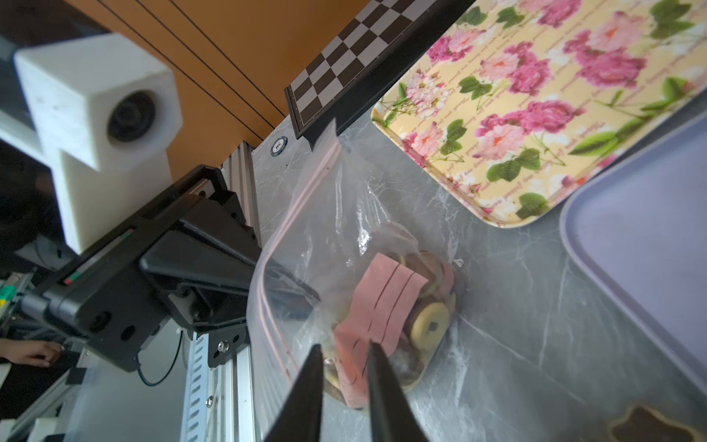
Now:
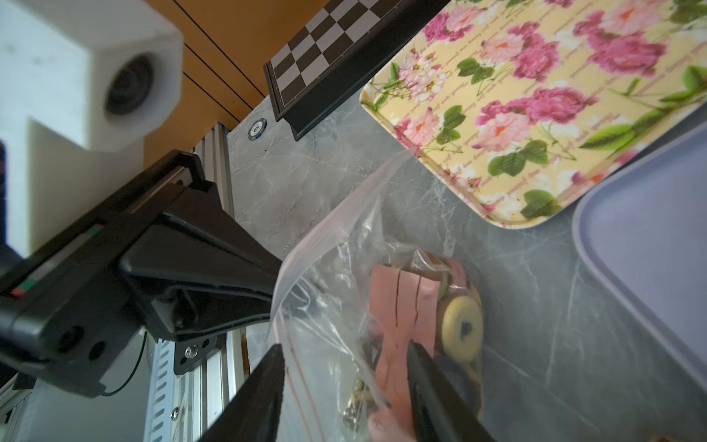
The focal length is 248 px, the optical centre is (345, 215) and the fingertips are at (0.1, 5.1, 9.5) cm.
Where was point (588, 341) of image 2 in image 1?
[577, 326]
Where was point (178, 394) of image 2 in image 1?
[212, 384]
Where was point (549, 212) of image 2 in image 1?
[539, 212]
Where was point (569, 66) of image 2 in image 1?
[559, 81]
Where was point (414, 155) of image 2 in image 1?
[420, 165]
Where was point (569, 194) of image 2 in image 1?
[557, 196]
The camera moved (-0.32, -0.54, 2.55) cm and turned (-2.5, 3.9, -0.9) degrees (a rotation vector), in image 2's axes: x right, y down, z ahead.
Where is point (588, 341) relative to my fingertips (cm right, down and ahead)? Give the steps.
Same point in image 1: (577, 326)
Lens distortion: small
Without the rotation = (577, 326) rotated by (2.5, -3.9, 0.9) degrees = (542, 311)
Parallax in x = 542 - 588 = -46 px
Pixels from centre = 542 - 345 = 197 px
Depth = (focal length · move right - pixels from centre · move ahead) / parallax = (248 · (-0.32) - 197 · 2.55) / (-46) = (-79.36 - 502.35) / (-46) = -581.71 / (-46) = 12.6 cm
Right of the camera ≈ 12.4 cm
Down from the camera ≈ 6.0 cm
Offset = (right, down, depth) - fingertips = (12.4, 6.0, 12.6) - (0.1, 5.1, 9.5) = (12.3, 0.9, 3.1) cm
Is that point where the fingertips would close? no
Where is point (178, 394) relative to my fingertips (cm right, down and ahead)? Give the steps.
Same point in image 1: (212, 384)
Lens distortion: small
Without the rotation = (212, 384) rotated by (2.5, -3.9, 0.9) degrees = (191, 373)
Parallax in y = 373 - 394 = -21 px
Pixels from centre = 373 - 215 = 158 px
Depth = (focal length · move down - pixels from centre · move ahead) / parallax = (248 · (-0.54) - 158 · 2.55) / (-21) = (-133.92 - 402.9) / (-21) = -536.82 / (-21) = 25.6 cm
Right of the camera ≈ -17.3 cm
Down from the camera ≈ 17.3 cm
Offset = (right, down, depth) - fingertips = (-17.3, 17.3, 25.6) - (0.1, 5.1, 9.5) = (-17.4, 12.2, 16.1) cm
Is that point where the fingertips would close? no
